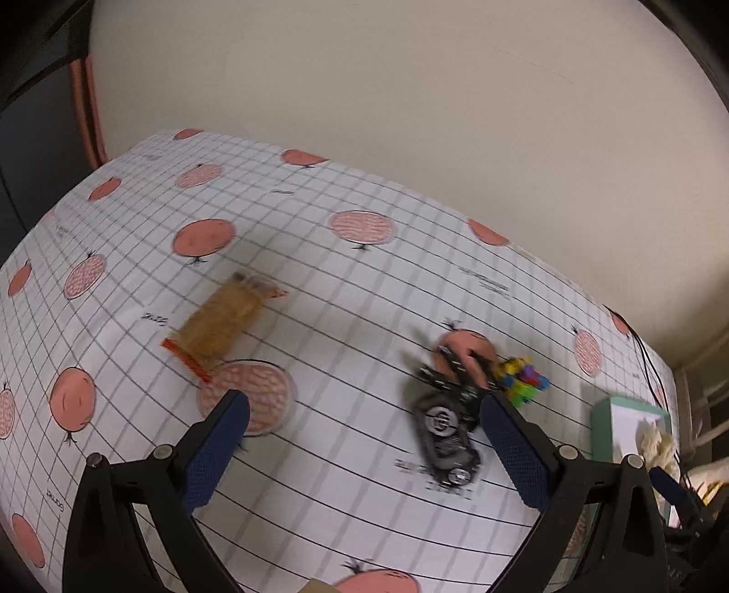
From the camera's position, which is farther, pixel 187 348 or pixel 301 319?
pixel 301 319

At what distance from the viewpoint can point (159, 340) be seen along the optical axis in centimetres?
18.7

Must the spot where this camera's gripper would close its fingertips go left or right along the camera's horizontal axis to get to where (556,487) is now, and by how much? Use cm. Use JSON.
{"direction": "right", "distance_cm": 5.3}

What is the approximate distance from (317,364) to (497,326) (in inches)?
7.11

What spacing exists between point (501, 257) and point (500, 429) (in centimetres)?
29.1

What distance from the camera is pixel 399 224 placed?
1.037ft

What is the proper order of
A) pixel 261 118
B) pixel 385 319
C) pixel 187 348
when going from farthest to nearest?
1. pixel 261 118
2. pixel 385 319
3. pixel 187 348

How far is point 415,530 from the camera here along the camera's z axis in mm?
149

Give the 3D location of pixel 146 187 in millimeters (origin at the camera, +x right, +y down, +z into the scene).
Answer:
(-319, -186, 289)

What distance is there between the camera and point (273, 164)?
348 millimetres

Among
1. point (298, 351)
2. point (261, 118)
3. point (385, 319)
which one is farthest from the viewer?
point (261, 118)

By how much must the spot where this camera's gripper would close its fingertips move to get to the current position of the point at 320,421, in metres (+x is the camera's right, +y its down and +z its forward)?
(-0.030, 0.040, 0.053)

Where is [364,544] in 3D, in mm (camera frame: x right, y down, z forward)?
(0, 153, 139)

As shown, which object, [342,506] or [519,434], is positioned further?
[342,506]

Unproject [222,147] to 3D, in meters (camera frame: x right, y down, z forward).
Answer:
(-0.236, -0.278, 0.365)

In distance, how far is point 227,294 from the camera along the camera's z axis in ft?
0.637

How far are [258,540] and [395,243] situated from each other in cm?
29.8

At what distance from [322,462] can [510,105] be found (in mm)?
434

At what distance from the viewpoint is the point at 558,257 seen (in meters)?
0.358

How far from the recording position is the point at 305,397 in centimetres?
19.2

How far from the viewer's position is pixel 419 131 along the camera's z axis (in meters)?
0.324

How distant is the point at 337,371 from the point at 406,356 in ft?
0.189

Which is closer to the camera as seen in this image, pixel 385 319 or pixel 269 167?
pixel 385 319

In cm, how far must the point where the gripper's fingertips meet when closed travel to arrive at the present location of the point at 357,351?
8.9

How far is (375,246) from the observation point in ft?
0.943

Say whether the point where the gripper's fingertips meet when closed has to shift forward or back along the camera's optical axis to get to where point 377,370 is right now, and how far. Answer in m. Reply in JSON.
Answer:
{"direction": "forward", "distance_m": 0.083}

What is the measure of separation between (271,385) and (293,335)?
0.044m
